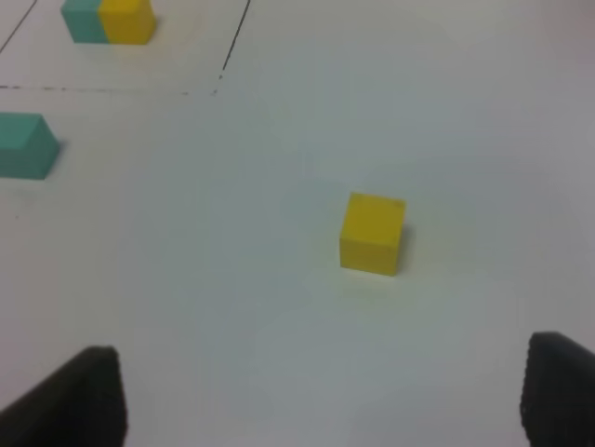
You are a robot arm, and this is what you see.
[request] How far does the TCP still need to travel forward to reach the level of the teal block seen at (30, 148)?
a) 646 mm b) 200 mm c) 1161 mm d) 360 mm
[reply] d
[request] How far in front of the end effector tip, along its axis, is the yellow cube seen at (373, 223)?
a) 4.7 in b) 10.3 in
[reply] b
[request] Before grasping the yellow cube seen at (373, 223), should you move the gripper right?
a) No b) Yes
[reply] b
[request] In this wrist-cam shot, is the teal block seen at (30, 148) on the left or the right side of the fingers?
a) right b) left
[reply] b
